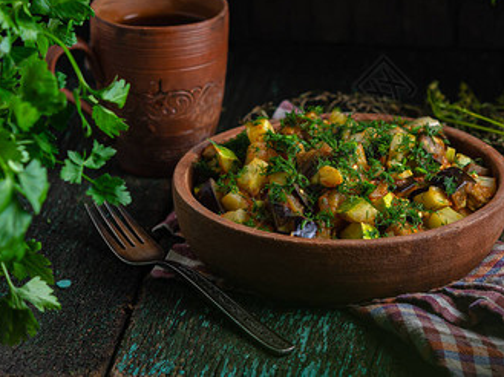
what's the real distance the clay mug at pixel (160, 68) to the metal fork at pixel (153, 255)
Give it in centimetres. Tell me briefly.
Around 14.8 cm.
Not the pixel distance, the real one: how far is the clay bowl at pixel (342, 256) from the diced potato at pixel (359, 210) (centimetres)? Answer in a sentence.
It's about 3.2 cm.
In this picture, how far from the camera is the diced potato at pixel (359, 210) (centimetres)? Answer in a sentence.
That's 74.4 cm.
